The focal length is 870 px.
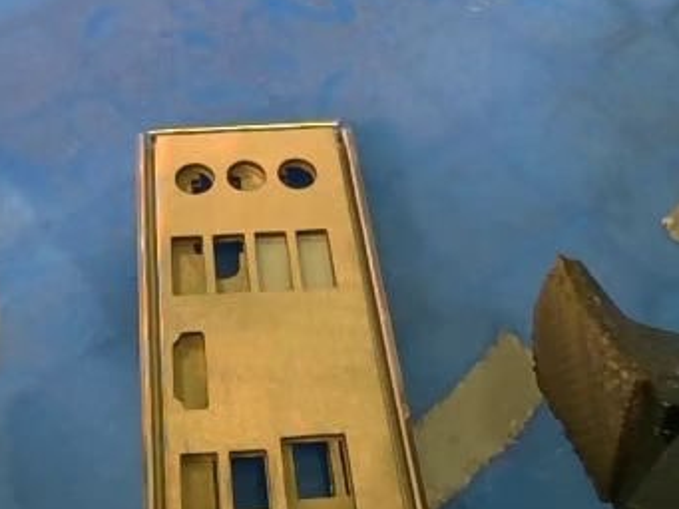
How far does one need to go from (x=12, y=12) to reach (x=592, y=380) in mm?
162

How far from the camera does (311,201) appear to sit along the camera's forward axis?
0.577 ft

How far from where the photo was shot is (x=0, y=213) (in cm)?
17.8

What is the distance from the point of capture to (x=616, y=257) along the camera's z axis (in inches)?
7.34

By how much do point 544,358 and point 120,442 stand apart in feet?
0.253

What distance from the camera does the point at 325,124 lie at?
186mm

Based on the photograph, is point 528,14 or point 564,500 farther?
point 528,14

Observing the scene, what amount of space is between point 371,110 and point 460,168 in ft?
0.083

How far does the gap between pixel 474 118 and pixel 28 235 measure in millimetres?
104

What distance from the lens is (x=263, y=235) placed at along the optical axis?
0.171 m

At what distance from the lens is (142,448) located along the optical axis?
0.153m

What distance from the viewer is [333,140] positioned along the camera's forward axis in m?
0.185

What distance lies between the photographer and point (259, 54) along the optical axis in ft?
0.693

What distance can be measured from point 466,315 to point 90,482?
0.079 meters

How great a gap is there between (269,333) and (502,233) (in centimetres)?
5.8

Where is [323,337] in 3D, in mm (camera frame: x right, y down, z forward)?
(-4, 15, 159)

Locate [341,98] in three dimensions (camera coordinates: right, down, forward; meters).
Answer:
(0.000, -0.037, 0.205)

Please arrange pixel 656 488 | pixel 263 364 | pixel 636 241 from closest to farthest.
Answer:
pixel 656 488
pixel 263 364
pixel 636 241

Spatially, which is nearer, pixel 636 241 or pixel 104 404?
pixel 104 404

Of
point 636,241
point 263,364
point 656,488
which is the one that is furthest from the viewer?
point 636,241

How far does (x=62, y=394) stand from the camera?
0.157 m

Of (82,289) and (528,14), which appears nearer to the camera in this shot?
(82,289)

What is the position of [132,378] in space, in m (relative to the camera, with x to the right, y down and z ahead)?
(-0.039, 0.024, 0.160)
